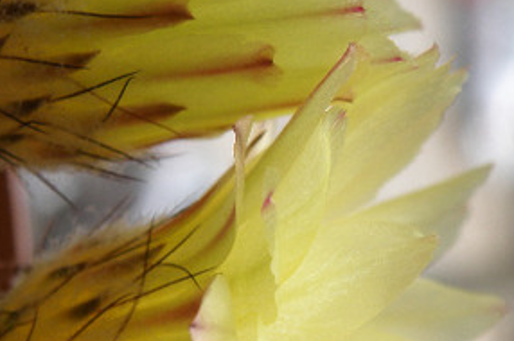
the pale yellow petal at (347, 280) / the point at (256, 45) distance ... 19 mm
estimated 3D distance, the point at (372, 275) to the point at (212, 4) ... 24 mm
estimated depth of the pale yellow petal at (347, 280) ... 124 mm
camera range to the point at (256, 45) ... 129 mm
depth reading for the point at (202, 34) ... 131 mm
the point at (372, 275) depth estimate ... 123 mm
